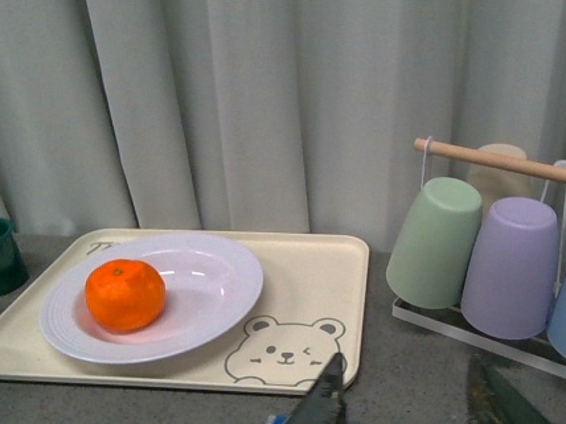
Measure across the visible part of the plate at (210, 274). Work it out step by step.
Physical size ≈ 22.3 cm
Opposite edges: (40, 328), (261, 269)
Apparent size = √((261 - 40)² + (328 - 269)²) = 229 px
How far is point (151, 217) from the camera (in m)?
0.70
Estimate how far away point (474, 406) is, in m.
0.10
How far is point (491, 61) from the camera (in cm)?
58.1
